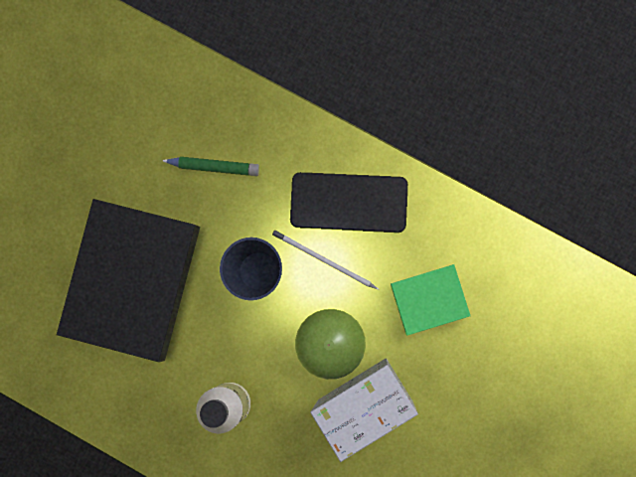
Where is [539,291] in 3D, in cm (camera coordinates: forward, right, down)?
(123.5, 26.7, 6.4)

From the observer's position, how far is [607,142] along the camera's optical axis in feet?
6.78

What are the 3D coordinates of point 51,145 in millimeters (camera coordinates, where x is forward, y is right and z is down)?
(1281, -334, -116)

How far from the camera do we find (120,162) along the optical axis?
1275 mm

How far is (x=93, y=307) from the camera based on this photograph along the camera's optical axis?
1.23 meters

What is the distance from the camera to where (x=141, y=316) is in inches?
48.14

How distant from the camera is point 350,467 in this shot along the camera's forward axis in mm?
1233

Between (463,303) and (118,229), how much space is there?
1.381 feet

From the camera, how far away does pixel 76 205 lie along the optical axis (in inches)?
50.16

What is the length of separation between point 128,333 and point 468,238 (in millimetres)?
425

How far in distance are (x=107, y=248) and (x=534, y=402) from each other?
1.783 feet

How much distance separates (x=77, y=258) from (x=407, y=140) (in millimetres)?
1005

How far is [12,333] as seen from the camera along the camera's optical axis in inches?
49.89

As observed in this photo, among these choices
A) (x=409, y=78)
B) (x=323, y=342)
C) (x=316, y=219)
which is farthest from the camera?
(x=409, y=78)

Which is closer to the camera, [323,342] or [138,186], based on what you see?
[323,342]

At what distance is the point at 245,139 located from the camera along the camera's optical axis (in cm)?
126.8

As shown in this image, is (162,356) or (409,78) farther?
(409,78)
